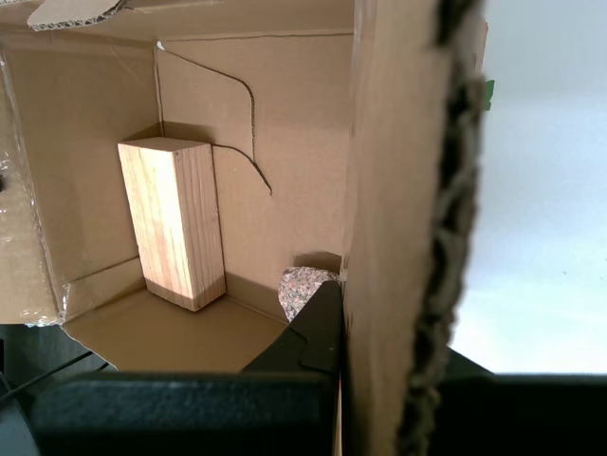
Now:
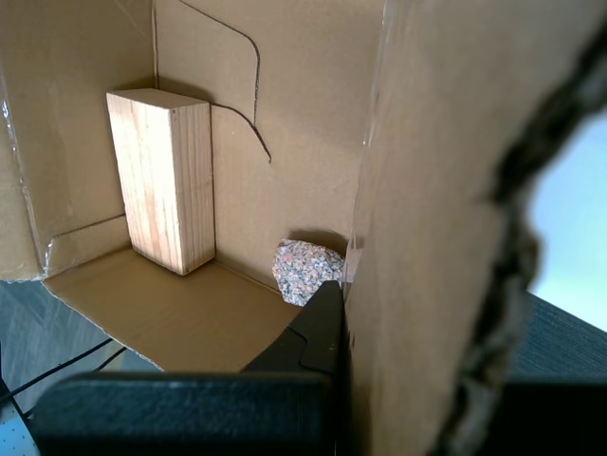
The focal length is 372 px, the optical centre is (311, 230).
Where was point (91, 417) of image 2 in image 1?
on the gripper
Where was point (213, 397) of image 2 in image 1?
on the gripper
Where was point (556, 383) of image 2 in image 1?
on the gripper
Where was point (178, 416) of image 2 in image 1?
on the gripper
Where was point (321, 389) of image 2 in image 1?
on the gripper
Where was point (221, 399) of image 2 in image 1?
on the gripper
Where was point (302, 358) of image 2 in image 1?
on the gripper
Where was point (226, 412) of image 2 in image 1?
on the gripper
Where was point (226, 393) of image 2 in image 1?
on the gripper
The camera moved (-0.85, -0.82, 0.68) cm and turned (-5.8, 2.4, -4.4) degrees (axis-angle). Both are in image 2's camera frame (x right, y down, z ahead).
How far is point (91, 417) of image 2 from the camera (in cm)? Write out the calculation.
Same point in image 1: it moves with the camera, so can't triangulate
Depth ≈ 3.6 cm
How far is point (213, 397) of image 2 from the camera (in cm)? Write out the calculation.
Same point in image 1: it moves with the camera, so can't triangulate
Depth ≈ 3.5 cm
